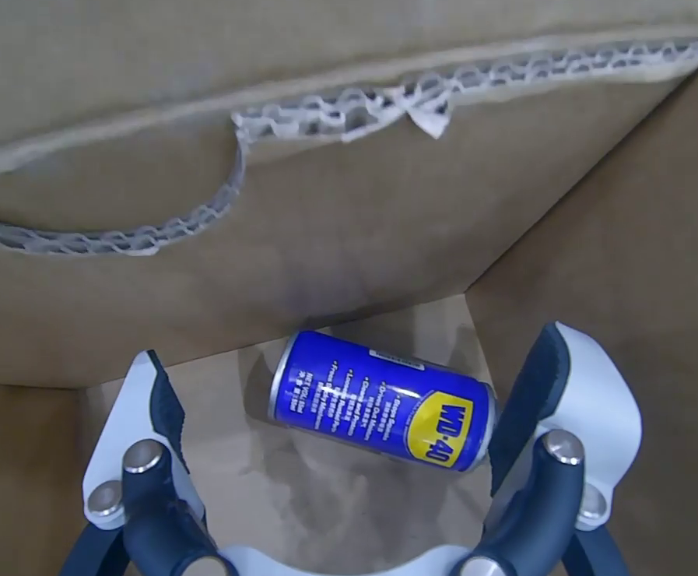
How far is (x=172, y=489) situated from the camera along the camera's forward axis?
0.075 m

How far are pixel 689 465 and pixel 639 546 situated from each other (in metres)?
0.048

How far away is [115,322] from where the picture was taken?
0.129 meters

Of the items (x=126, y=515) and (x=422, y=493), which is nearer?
(x=126, y=515)

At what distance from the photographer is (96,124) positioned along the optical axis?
0.206 ft

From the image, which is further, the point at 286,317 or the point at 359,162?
the point at 286,317

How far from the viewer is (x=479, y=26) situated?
0.062m

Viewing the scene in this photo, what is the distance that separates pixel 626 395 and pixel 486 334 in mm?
114

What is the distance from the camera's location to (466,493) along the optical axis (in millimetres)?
183

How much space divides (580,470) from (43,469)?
212mm

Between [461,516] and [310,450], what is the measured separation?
0.273 ft

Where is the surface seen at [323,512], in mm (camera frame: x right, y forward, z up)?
(-14, 184, -114)

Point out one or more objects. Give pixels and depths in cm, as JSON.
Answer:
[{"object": "blue can", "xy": [379, 412], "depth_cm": 15.3}, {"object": "box", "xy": [342, 133], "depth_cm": 7.1}]

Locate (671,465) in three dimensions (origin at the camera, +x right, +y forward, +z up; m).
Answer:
(0.094, 0.100, -0.052)

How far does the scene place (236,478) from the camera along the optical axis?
190 millimetres

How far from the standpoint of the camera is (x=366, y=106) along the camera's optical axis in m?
0.068

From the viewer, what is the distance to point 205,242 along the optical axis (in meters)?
0.096

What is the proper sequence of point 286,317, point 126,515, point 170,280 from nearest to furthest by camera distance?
point 126,515
point 170,280
point 286,317
